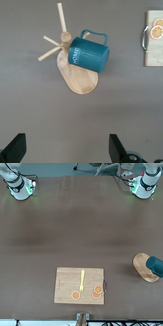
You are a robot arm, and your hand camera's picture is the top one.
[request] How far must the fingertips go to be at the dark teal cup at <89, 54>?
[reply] approx 0.261 meters
